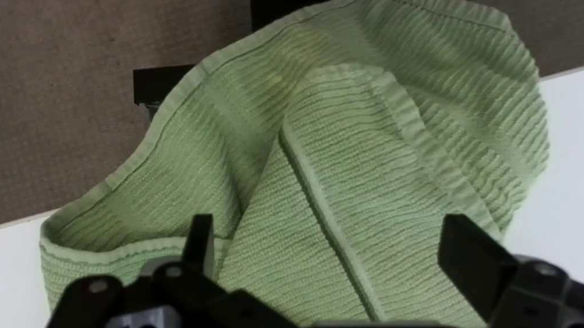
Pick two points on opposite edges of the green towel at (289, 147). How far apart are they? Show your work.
Real size ≈ 20.3 cm
Edge pixels: (146, 136), (542, 168)
Apparent size = sqrt((542 - 146)^2 + (168 - 136)^2) = 397 px
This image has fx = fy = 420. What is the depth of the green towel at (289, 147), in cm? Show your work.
Depth = focal length * real size / apparent size = 420 * 20.3 / 397 = 21.5 cm
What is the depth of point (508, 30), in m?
0.23
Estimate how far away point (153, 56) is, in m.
1.06
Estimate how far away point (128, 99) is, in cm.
106.1
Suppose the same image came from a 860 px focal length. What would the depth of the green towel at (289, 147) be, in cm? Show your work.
Depth = focal length * real size / apparent size = 860 * 20.3 / 397 = 44.0 cm
